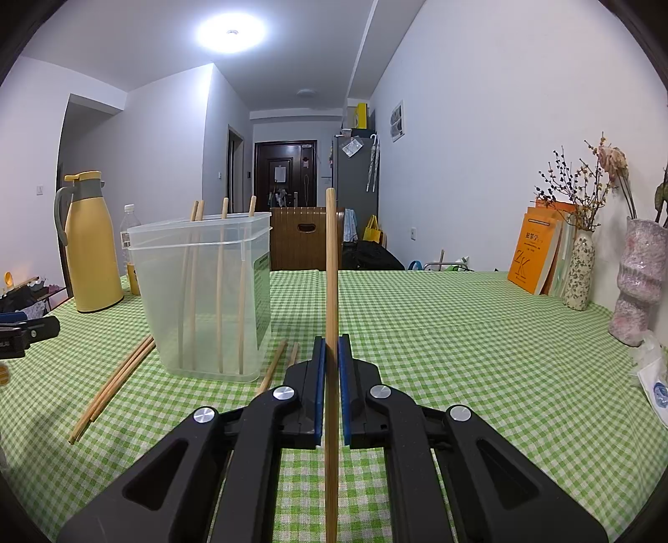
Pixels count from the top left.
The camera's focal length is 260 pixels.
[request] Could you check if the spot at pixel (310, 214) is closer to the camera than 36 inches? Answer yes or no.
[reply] no
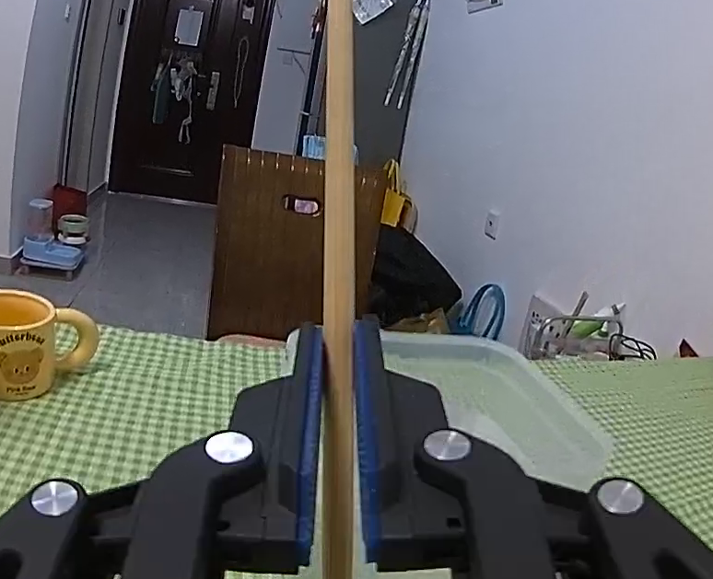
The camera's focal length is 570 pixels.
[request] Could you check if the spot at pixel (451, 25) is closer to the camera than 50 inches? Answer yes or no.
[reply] no
